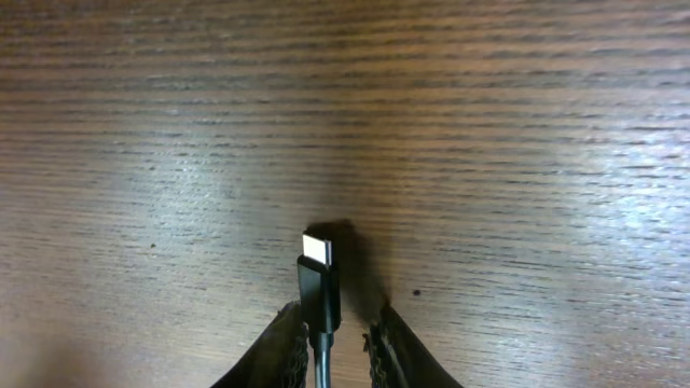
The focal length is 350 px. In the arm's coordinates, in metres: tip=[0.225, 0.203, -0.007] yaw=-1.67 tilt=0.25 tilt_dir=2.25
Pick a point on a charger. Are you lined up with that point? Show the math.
Charger: pixel (320, 285)
Going straight down, the gripper lands at: (341, 321)
Offset right in the image: about -0.005 m
Offset up in the image: about 0.016 m
Image right, in the arm's axes = (cos(yaw), sin(yaw)) = (cos(-1.67), sin(-1.67)) = (-0.099, -0.995)
Image up, in the arm's axes = (-sin(yaw), cos(yaw)) = (0.995, -0.099)
Move = offset right * image right + offset up * image up = -0.005 * (-0.099, -0.995) + 0.016 * (0.995, -0.099) = (0.016, 0.003) m
Goal = tip + move = (0.225, 0.203) + (0.016, 0.003) = (0.241, 0.206) m
Length of the move = sqrt(0.016^2 + 0.003^2) = 0.016 m
Lined up (within 0.02 m)? 0.016 < 0.02, so yes
